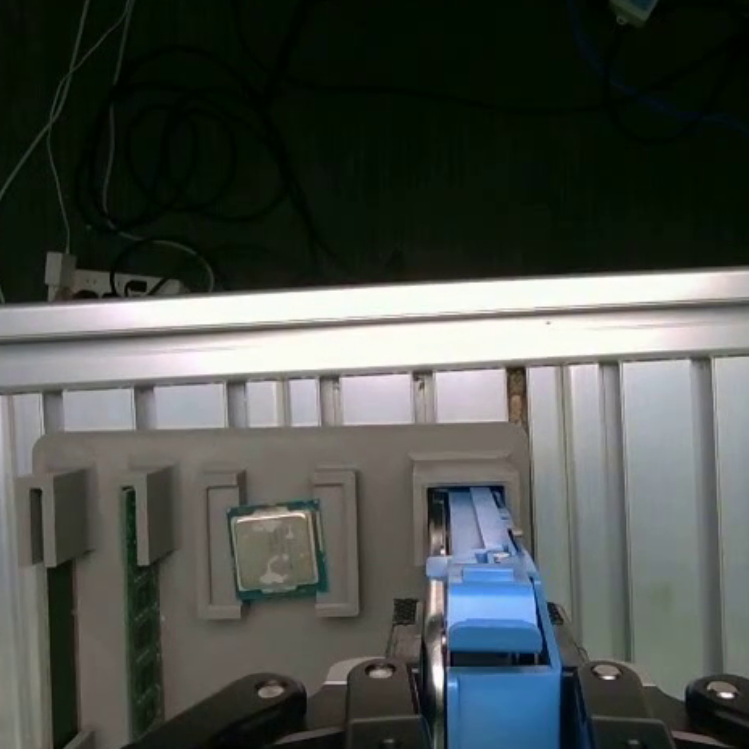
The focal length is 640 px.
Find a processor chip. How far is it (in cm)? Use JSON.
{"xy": [276, 554], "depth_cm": 25.4}
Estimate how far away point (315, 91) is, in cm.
110.2
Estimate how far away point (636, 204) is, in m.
1.11
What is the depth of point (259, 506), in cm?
25.7
